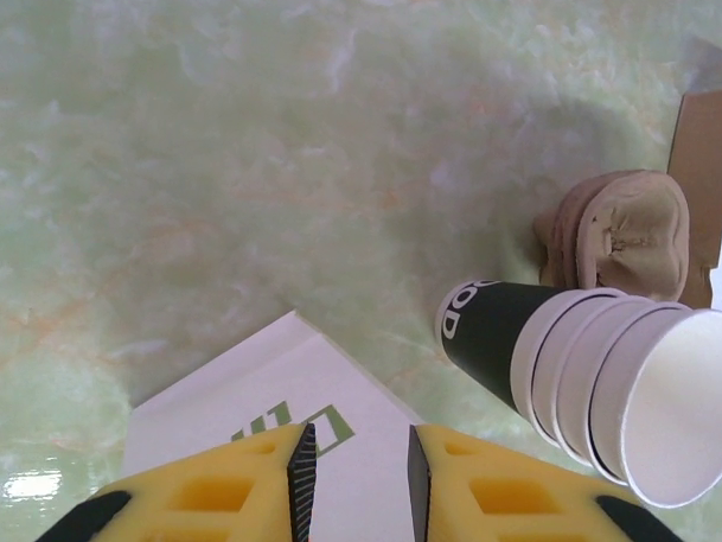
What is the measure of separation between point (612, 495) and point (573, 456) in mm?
184

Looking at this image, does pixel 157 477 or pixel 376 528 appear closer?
pixel 157 477

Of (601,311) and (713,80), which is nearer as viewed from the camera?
(601,311)

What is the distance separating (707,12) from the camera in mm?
398

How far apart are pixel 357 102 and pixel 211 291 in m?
0.146

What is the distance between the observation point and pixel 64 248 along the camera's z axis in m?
0.240

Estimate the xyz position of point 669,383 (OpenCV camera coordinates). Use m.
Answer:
(0.153, 0.056, 0.231)

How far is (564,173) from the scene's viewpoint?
0.362 metres

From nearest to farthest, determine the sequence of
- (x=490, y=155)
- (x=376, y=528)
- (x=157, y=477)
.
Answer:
(x=157, y=477), (x=376, y=528), (x=490, y=155)

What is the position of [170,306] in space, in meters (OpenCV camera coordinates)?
(-0.109, 0.020, 0.264)

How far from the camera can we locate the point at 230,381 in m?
0.250

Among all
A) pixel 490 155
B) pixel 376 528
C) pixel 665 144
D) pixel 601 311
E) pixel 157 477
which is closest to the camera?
pixel 157 477

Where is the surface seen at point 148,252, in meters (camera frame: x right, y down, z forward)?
(-0.117, -0.010, 0.256)

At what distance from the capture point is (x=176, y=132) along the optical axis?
252mm

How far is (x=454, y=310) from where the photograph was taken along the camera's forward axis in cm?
31.1

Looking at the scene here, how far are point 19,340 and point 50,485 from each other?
0.274 feet

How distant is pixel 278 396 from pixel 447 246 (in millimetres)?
167

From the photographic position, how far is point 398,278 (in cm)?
31.8

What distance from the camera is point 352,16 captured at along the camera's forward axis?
0.281 meters

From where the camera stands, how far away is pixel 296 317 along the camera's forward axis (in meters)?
0.287

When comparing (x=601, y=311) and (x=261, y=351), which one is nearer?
(x=601, y=311)

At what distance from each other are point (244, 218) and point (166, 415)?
116mm

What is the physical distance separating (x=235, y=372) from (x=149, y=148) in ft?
0.427
